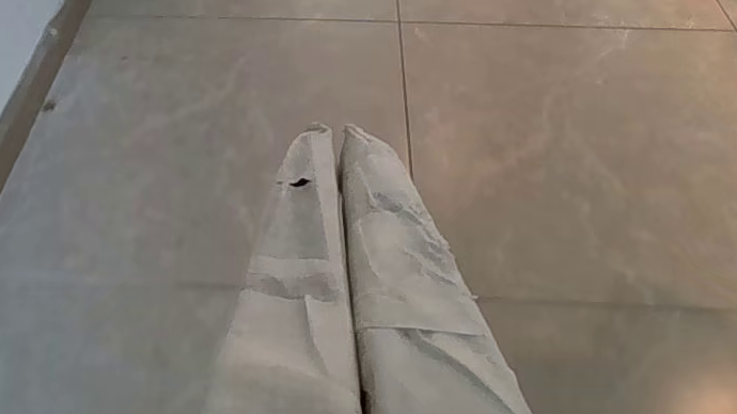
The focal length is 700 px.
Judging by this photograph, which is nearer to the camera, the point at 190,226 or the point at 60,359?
the point at 60,359

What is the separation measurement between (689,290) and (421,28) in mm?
637

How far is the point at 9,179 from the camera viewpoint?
0.97m

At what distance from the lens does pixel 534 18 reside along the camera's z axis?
4.389 ft

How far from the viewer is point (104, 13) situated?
4.151 feet

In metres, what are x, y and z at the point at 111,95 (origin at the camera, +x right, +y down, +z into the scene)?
(-0.431, -0.187, 1.112)

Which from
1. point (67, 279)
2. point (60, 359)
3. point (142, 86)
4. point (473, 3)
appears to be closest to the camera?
point (60, 359)

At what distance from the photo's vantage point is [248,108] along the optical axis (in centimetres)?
111.1

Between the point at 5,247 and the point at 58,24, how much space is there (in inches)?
18.04

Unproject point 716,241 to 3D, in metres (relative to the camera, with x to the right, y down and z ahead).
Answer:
(0.456, 0.045, 1.001)

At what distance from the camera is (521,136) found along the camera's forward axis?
3.656ft

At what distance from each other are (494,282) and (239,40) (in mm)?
640

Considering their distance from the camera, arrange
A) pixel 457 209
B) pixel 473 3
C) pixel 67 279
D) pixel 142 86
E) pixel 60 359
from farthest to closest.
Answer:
pixel 473 3
pixel 142 86
pixel 457 209
pixel 67 279
pixel 60 359

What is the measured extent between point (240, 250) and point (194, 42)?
0.49m

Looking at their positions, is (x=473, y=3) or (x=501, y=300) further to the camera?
(x=473, y=3)

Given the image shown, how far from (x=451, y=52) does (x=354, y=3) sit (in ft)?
0.74

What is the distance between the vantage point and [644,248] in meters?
0.98

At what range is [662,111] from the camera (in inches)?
46.55

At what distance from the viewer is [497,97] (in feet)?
3.85

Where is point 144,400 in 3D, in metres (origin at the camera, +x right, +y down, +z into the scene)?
(-0.256, 0.221, 0.768)

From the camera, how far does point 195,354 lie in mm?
813

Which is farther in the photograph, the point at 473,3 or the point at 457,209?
the point at 473,3

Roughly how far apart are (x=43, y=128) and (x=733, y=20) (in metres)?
1.25
